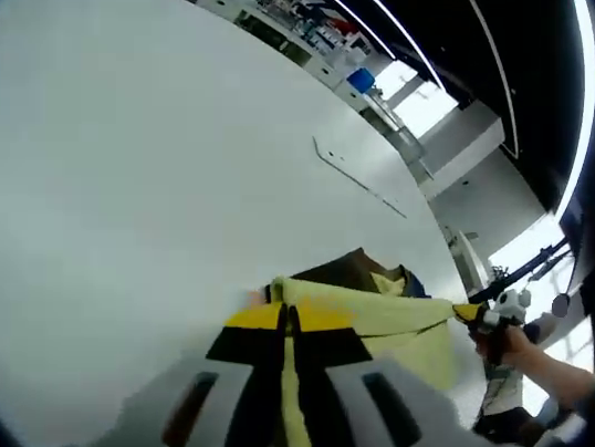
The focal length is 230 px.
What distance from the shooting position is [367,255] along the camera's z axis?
0.289 m

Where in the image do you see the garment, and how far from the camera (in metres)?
[392, 314], 0.217 metres

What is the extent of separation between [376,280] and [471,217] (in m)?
5.096

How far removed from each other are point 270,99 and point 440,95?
6.351 metres

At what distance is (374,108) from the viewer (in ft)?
7.855

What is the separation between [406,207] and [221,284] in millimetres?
551

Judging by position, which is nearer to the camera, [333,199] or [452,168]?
[333,199]

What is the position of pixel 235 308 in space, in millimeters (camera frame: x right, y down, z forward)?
(-39, 54, 138)

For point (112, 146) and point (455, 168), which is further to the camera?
point (455, 168)

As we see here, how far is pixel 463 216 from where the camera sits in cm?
404.3

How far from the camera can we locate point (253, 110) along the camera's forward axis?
0.294m

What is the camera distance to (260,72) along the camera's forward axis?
16.17 inches

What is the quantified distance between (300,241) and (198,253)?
0.099m

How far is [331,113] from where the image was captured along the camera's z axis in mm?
577

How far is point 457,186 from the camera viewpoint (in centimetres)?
429.9

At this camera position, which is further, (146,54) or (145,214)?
(146,54)

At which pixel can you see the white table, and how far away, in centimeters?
(121, 157), 12.7 centimeters

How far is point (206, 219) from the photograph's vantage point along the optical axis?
15.8cm

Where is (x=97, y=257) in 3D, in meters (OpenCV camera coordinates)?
(-0.108, 0.021, 0.092)
